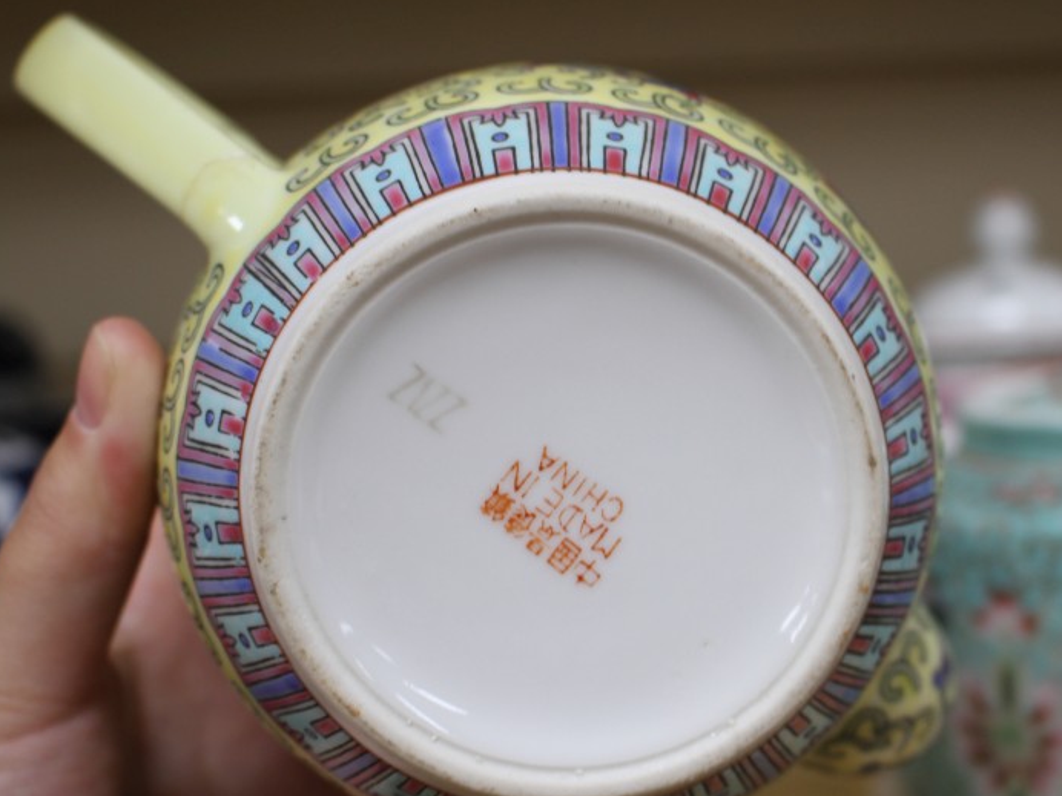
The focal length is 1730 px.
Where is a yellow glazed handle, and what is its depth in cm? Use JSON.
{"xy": [151, 131], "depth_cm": 24.6}
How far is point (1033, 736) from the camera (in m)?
0.31
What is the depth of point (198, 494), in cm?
22.6
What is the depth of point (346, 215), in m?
0.22
